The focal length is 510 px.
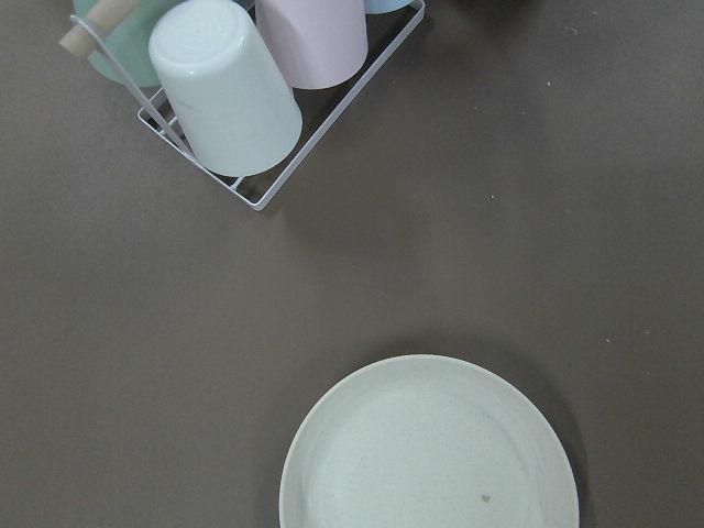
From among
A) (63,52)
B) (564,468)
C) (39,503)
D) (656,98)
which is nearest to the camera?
(564,468)

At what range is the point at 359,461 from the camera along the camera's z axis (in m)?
0.371

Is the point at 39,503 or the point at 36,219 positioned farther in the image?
the point at 36,219

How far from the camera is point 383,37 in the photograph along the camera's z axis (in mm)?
439

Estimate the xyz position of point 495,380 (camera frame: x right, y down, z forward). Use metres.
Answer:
(0.100, 0.079, 0.357)

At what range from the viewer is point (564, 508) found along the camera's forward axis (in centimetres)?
34.7

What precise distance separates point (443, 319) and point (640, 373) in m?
0.149

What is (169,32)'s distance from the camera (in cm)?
26.4

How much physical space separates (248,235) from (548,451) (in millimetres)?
274

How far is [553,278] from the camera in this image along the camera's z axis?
1.295ft

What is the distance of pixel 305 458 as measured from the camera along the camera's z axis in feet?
1.189

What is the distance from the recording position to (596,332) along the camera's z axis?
38.5 centimetres

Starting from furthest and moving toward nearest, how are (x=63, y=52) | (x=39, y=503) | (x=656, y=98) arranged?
(x=63, y=52)
(x=656, y=98)
(x=39, y=503)

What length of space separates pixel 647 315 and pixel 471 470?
177mm

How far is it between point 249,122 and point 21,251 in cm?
25.6

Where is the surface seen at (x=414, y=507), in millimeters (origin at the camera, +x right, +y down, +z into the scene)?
(44, 171, 363)

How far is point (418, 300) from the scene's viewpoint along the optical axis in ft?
1.301

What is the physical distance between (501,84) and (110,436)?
419mm

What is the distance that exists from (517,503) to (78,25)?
395 mm

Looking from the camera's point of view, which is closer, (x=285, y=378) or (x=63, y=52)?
(x=285, y=378)

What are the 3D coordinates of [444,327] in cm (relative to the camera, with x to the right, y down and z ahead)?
(7.1, 4.6, 39.2)

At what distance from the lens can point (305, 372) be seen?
0.390m
